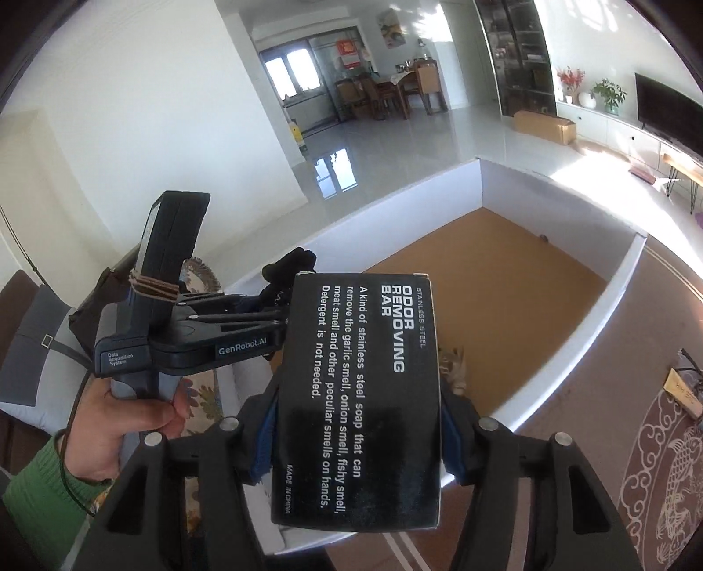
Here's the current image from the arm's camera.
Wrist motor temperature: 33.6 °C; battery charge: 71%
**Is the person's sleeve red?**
No, the sleeve is green.

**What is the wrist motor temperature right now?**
The wrist motor temperature is 33.6 °C.

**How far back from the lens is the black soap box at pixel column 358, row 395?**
I'd say 0.085 meters.

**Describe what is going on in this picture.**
A dark box with white printed text is held up close to the camera, between the gripper's jaws. Behind it are a large open tray with white sides and a brown base, and a hand holding another gripper device. The background shows a sunlit room with a shiny floor, a dining table with chairs, plants and a television.

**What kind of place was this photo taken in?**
A bright room in a home

